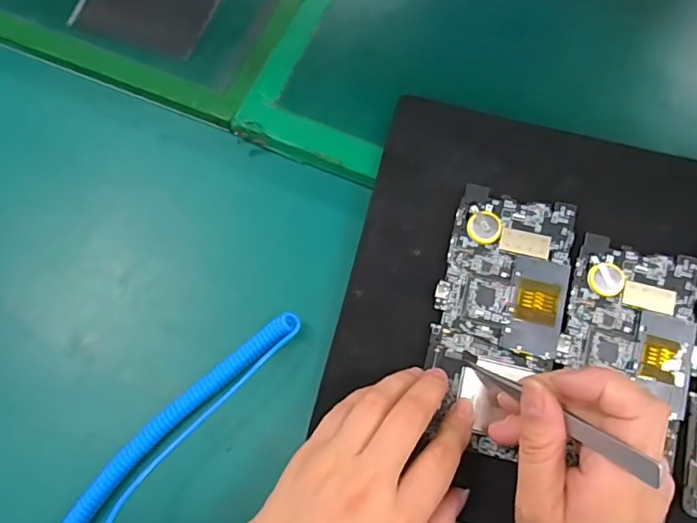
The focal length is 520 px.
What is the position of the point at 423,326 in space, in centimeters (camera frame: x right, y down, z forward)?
(4.6, 3.9, 31.6)

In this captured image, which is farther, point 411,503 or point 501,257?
point 501,257

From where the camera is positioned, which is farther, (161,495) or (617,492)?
(161,495)

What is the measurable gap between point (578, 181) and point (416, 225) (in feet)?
0.35

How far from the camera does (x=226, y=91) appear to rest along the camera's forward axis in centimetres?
37.3

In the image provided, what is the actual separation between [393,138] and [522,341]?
0.498 ft

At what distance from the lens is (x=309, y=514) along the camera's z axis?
249 millimetres

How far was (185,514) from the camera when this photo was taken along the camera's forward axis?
0.30 meters

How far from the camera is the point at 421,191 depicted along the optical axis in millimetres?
334

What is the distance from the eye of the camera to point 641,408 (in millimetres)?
206

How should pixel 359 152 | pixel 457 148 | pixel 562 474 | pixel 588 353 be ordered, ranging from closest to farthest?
pixel 562 474
pixel 588 353
pixel 457 148
pixel 359 152

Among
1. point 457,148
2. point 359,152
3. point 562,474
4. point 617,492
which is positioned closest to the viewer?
point 617,492

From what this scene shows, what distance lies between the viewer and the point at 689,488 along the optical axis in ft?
0.94

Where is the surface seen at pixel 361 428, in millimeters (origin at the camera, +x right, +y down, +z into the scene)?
(7, 85, 266)

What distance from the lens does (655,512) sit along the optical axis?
21.7cm

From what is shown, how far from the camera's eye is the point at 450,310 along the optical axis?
315 mm

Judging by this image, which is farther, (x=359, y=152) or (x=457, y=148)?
(x=359, y=152)

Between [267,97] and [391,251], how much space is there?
0.467 feet

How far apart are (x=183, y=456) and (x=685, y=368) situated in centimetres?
29.7

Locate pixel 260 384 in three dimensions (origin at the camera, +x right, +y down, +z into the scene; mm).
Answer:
(-54, 76, 326)

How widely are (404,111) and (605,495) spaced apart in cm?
24.5

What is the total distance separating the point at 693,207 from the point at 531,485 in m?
0.21

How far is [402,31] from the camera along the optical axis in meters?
0.41
